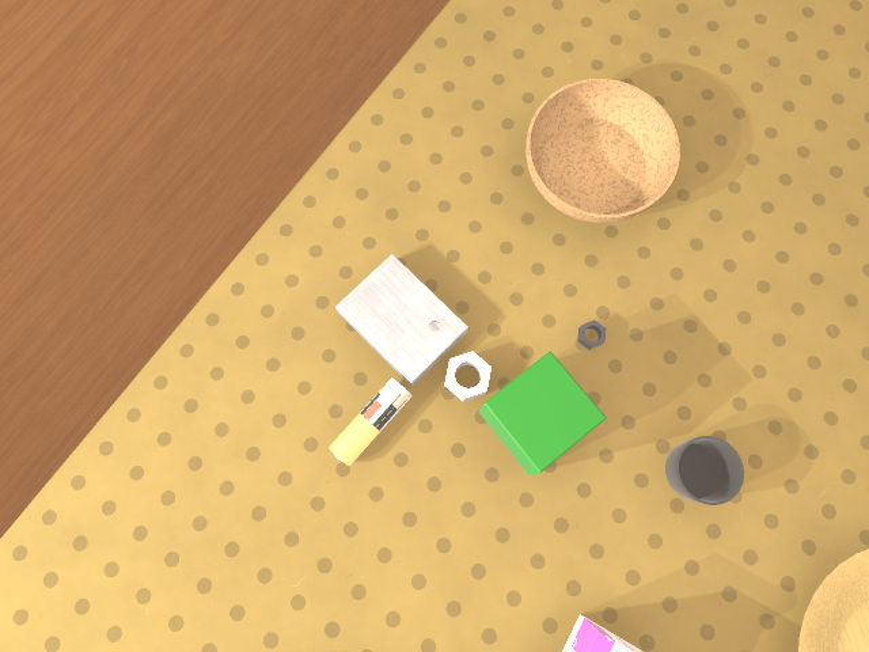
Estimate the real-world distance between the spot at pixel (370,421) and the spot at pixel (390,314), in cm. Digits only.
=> 8
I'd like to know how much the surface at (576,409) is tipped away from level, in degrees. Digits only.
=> 0
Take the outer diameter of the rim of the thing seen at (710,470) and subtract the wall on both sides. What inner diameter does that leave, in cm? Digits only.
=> 4
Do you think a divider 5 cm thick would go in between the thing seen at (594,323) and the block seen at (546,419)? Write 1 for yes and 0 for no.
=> 0
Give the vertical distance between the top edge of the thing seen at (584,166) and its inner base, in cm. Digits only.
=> 3
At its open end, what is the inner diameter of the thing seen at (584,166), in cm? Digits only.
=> 12
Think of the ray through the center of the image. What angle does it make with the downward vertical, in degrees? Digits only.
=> 13
